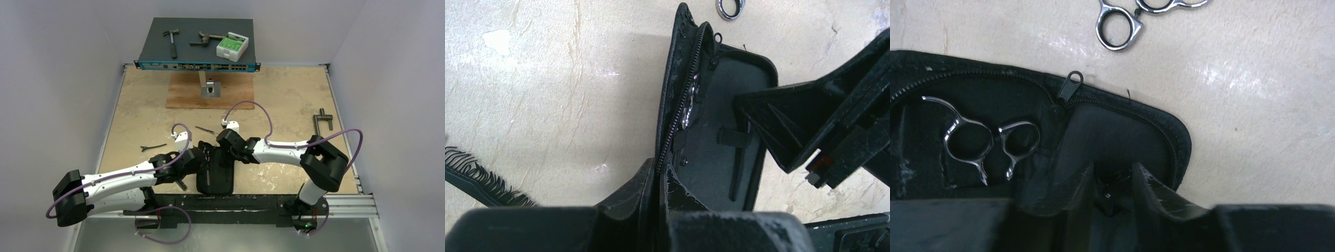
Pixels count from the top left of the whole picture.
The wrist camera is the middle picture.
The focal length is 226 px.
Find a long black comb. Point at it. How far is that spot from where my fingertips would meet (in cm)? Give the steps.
Where the fingertips would meet: pixel (658, 165), depth ~ 14.8 cm
Long black comb: pixel (482, 181), depth ~ 16.7 cm
Ahead = object depth - fingertip depth = 16.7 - 14.8 = 1.9 cm
Right of the fingertips ~ -13.3 cm
Down from the fingertips ~ 1.6 cm
Total distance = sqrt(ahead**2 + right**2 + down**2) = sqrt(1.9**2 + (-13.3)**2 + 1.6**2) = 13.5 cm
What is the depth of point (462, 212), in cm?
16.8
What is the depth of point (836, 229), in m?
0.333
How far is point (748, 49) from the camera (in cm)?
23.1
